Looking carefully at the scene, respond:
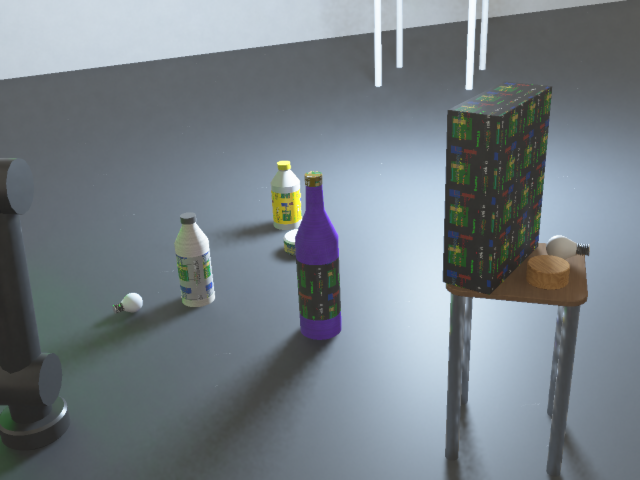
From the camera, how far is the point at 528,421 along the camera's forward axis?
1.095m

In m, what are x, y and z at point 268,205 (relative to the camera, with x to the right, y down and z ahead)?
(-0.135, -0.090, 1.925)

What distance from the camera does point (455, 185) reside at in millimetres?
865

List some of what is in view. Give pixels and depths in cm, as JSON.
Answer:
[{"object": "bulb", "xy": [129, 303], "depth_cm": 142.2}, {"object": "bottle", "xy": [317, 266], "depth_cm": 126.2}]

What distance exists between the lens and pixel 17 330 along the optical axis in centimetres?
103.8

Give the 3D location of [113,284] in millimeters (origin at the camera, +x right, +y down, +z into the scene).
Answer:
(-436, 94, 1556)

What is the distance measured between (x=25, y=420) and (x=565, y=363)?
0.765 m

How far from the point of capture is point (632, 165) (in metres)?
2.080

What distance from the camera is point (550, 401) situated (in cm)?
109.5

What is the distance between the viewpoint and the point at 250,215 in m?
1.868

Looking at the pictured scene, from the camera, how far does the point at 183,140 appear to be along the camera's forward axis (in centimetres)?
249.8

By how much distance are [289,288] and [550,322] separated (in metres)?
0.512

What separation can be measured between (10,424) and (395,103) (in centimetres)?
205.1

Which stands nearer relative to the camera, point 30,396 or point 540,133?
point 540,133

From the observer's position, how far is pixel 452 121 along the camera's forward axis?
83.7 cm

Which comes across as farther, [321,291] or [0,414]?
[321,291]

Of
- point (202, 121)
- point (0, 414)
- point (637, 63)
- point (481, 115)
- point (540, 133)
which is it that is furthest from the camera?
point (637, 63)

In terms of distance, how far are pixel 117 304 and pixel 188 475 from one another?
493mm
